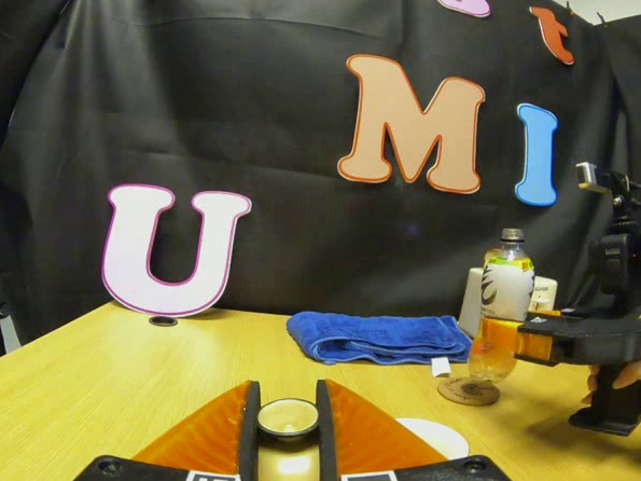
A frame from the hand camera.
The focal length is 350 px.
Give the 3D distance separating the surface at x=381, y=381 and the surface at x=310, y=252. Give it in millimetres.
328
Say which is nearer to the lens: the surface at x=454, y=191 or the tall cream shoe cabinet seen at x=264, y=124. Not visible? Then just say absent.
absent
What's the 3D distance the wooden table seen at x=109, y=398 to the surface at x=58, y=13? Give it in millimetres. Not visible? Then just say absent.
823
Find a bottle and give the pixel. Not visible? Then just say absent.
x=503, y=299
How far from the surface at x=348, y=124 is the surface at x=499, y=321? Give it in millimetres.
507
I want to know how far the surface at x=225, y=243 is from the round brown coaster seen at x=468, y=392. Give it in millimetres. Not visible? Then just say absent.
489
